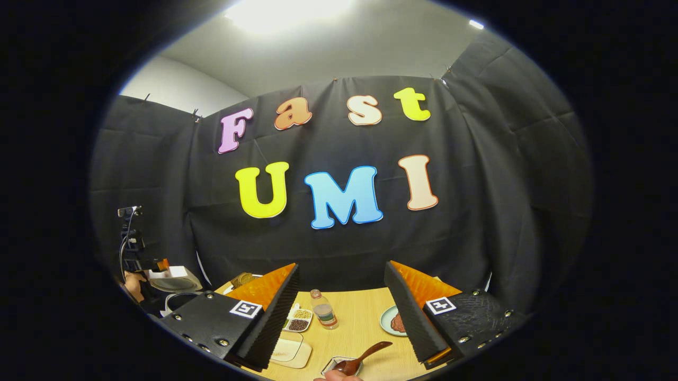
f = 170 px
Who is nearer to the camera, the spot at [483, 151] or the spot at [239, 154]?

The spot at [483, 151]

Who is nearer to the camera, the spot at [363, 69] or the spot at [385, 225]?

The spot at [385, 225]

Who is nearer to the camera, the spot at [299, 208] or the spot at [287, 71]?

The spot at [299, 208]

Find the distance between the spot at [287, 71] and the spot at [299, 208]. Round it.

Roughly 229 centimeters

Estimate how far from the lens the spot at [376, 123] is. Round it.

Roughly 86 centimeters

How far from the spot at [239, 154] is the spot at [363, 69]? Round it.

Roughly 220 centimeters

